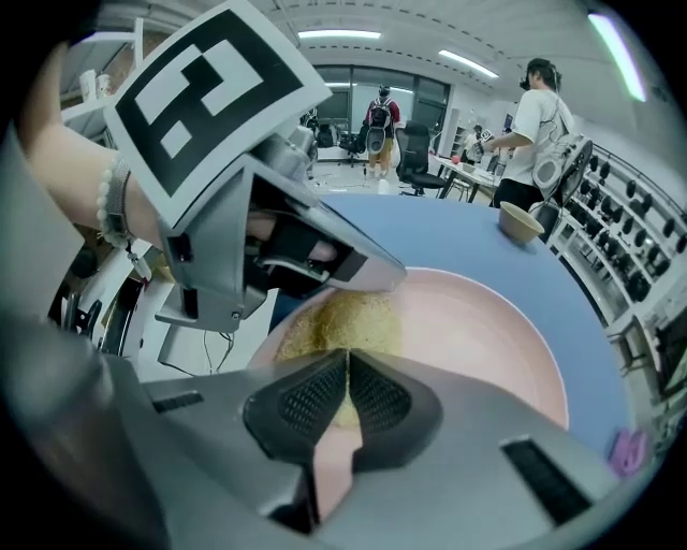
Query: Give the depth of the yellow sponge relative to the camera. Reply in plain English.
Result: I'd say 11.0 centimetres.
